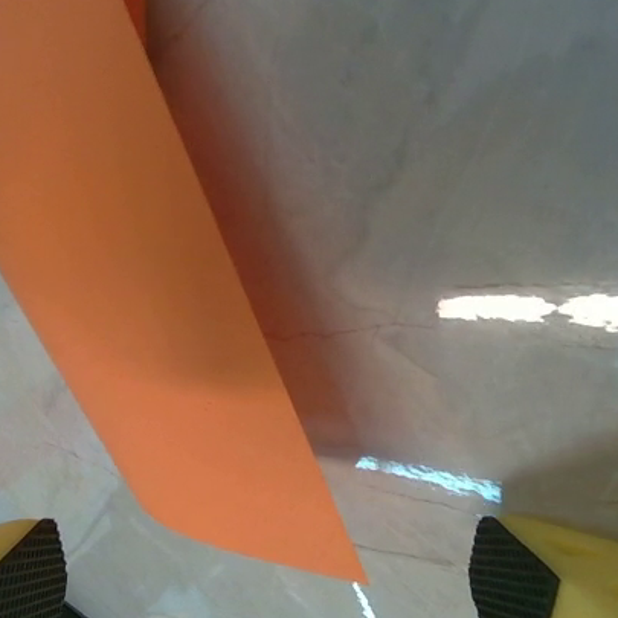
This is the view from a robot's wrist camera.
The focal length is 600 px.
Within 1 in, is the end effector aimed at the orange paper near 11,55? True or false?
False
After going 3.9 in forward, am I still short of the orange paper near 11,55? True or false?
False
